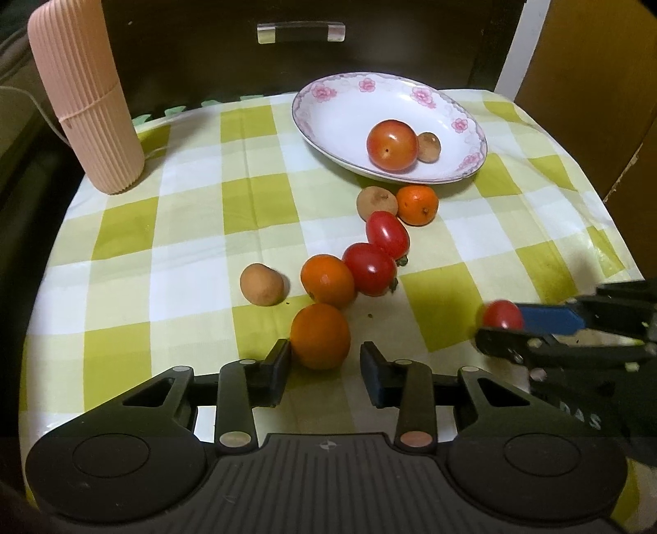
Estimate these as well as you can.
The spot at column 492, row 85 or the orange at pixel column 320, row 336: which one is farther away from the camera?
spot at column 492, row 85
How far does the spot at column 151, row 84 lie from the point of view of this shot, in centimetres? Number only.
26
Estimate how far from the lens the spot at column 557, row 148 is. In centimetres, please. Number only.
29
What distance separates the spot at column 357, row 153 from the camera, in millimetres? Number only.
258
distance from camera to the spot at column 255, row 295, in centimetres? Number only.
18
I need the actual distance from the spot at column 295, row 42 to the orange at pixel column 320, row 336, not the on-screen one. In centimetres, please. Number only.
31
